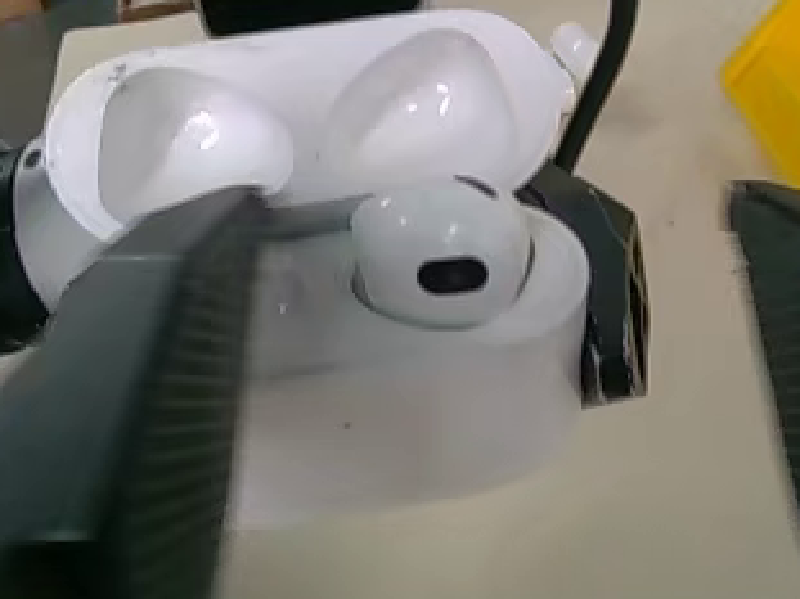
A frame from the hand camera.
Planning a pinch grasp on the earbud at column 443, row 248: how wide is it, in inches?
Somewhere near 0.6 in.
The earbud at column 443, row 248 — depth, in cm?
11.0 cm from the camera.
